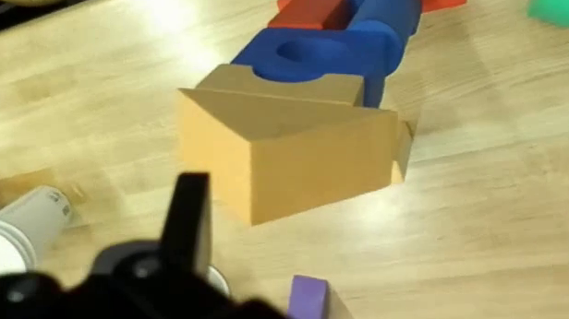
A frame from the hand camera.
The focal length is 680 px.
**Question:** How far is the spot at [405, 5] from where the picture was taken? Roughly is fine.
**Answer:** It's roughly 17in from the lens.

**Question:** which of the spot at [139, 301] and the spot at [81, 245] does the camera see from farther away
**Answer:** The spot at [81, 245], it's more distant.

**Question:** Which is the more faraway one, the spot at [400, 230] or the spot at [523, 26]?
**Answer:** The spot at [400, 230] is more distant.

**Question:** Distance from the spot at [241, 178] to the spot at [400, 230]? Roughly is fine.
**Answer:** It comes to 17in.

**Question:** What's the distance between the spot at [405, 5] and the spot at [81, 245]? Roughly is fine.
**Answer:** About 21in, straight-line.

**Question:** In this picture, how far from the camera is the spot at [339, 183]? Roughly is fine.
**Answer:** Roughly 11in from the viewpoint.

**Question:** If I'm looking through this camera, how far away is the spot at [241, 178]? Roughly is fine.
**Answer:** Somewhere near 11in.

